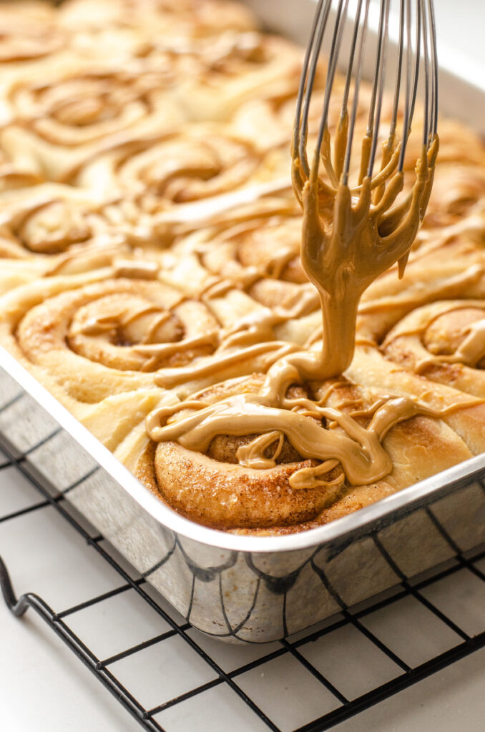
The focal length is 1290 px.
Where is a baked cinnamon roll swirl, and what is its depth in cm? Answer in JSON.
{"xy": [288, 454], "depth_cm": 42.6}
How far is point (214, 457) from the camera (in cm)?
42.8
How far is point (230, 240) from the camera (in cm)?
54.9
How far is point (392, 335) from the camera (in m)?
0.489
